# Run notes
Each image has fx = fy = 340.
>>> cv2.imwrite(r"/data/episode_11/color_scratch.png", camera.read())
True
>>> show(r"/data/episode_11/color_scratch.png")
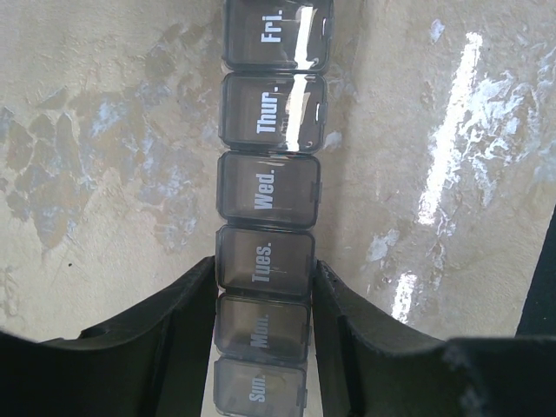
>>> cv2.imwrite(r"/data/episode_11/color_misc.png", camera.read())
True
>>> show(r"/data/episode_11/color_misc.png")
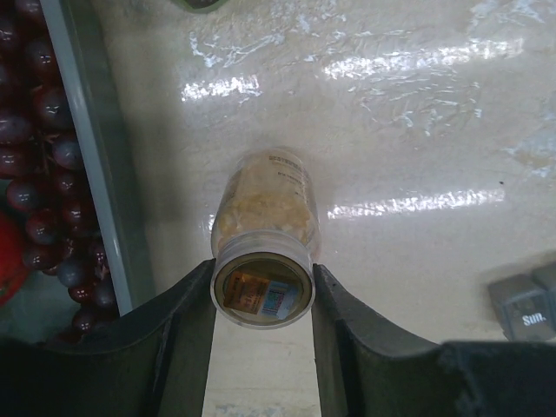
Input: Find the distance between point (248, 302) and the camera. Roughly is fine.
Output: About 13 cm.
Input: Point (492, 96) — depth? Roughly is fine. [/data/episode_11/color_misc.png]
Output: About 20 cm.
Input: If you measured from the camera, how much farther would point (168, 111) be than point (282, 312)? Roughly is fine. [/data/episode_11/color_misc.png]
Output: About 9 cm.
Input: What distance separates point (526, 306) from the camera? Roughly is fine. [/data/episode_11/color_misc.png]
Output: About 21 cm.
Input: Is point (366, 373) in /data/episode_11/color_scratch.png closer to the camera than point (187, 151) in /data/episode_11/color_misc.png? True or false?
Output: True.
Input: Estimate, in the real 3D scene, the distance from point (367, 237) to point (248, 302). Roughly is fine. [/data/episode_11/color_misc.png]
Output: About 13 cm.
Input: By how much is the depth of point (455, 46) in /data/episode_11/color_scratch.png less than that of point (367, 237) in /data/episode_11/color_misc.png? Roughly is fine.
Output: 7 cm.
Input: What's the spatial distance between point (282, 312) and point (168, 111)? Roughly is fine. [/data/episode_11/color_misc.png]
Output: About 15 cm.
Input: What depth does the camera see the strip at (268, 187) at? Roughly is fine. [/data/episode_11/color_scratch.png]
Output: About 13 cm.
